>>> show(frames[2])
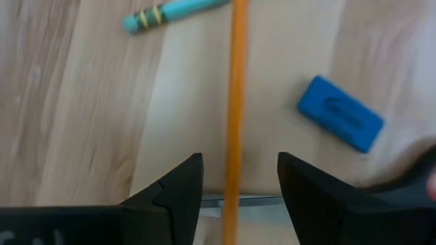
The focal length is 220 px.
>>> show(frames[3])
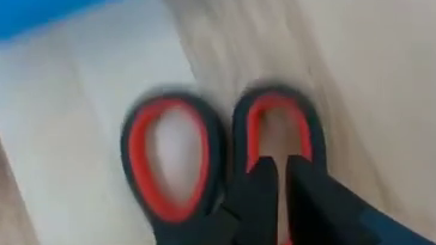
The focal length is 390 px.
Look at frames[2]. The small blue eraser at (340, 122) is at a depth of 116 millimetres.
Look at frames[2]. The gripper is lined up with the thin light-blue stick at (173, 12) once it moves 34 millimetres to the left and 70 millimetres up.
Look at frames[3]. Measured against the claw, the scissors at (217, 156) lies left.
